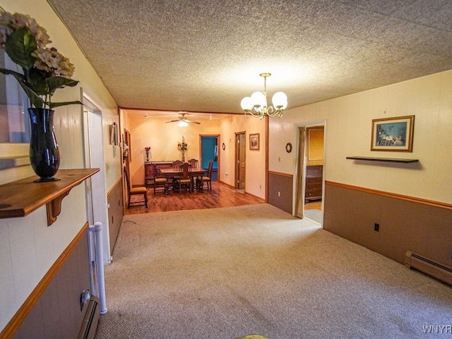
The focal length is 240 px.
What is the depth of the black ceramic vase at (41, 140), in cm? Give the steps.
Edge pixels: (42, 108), (45, 181)
Physical span ~ 27.9 cm
Span in pixels = sqrt((45 - 42)**2 + (181 - 108)**2) = 73 px
Distance from the camera = focal length * physical span / span in pixels = 240 * 27.9 / 73 = 91.7 cm
